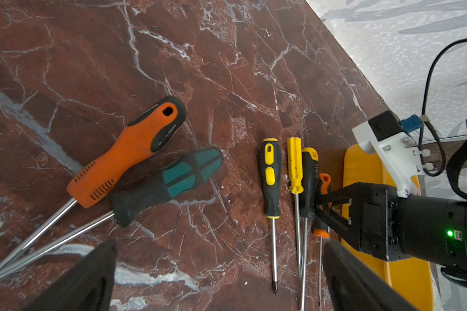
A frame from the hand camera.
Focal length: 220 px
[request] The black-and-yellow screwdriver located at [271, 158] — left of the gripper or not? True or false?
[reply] false
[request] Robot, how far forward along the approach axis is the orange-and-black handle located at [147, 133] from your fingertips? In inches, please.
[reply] About 3 inches.
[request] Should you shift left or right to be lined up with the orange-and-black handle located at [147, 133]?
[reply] Left!
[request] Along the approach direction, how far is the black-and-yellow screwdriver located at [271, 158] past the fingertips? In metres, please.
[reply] Around 0.14 metres forward.
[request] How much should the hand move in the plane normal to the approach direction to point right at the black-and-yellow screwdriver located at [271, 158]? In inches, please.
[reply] Go 2 inches right and 2 inches down.
